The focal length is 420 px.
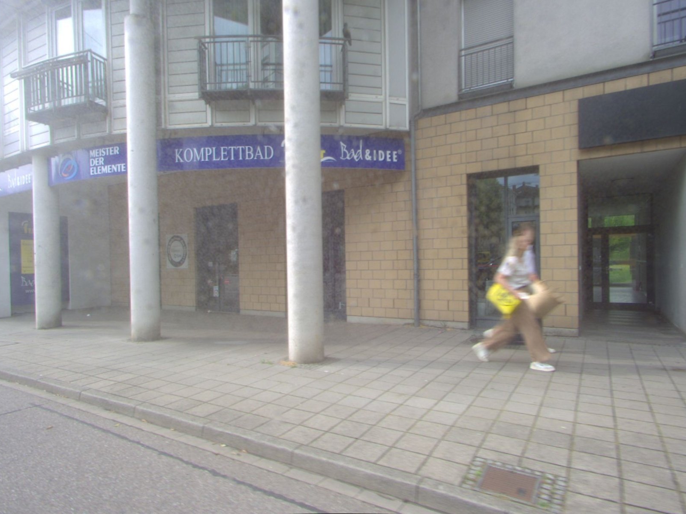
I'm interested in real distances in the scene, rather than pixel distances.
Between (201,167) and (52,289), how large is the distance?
483cm

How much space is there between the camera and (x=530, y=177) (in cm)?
859

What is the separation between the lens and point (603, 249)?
38.3 ft

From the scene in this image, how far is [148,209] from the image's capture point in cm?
774

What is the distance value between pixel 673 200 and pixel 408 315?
5584mm

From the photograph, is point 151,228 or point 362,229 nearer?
point 151,228

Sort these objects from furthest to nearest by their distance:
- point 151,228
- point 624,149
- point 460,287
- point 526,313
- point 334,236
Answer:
point 334,236 > point 460,287 > point 151,228 > point 624,149 > point 526,313

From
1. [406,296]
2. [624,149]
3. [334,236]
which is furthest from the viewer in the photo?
[334,236]

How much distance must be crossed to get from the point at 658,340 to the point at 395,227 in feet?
16.4

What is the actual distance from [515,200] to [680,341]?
223 inches

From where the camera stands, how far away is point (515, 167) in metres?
7.84

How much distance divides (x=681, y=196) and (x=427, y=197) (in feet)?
14.6

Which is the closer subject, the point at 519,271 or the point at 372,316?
the point at 519,271

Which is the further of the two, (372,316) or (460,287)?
(372,316)

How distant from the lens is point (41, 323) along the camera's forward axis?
9566 mm

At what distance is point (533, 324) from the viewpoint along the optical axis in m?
5.35

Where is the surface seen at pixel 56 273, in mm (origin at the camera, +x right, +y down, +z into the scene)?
(-6706, 369, 9782)

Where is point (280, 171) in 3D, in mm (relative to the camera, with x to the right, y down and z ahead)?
(-1593, -2078, 10744)

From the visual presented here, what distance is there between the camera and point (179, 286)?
12.8 m

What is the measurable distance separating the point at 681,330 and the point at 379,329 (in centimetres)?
539

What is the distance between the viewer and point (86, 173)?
353 inches

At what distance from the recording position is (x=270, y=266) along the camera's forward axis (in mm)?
10909

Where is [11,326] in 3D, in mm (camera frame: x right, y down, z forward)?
(-8034, 1616, 10087)
